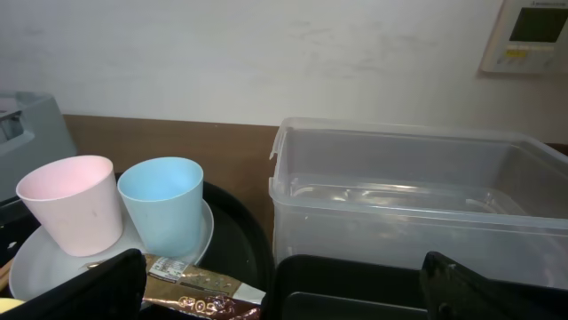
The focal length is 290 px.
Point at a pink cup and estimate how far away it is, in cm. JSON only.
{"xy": [80, 203], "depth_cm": 25.0}
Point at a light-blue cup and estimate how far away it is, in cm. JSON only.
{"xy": [161, 185], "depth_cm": 30.6}
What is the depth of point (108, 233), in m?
0.288
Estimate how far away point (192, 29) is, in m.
0.546
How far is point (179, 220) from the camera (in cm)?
26.8
